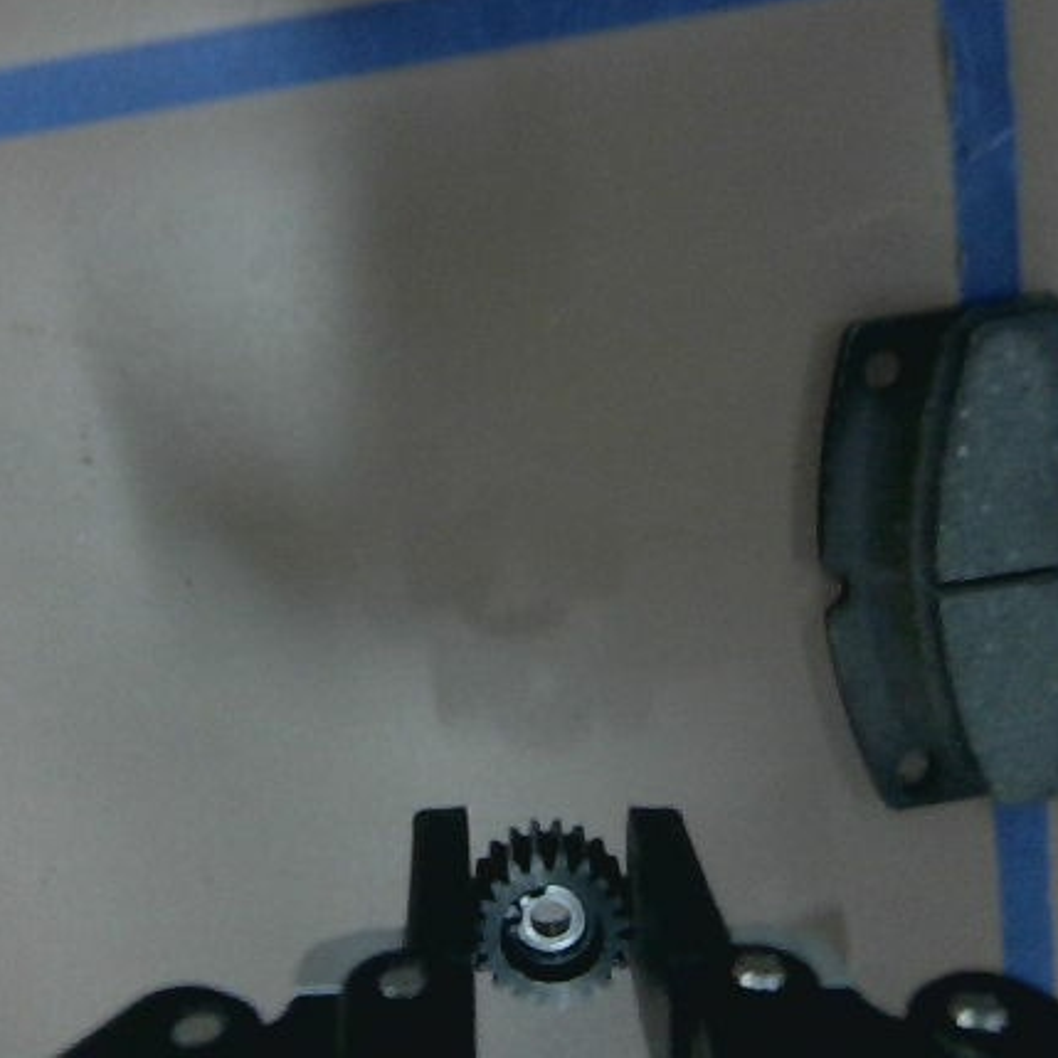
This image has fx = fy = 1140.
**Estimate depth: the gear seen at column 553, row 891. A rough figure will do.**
14 centimeters.

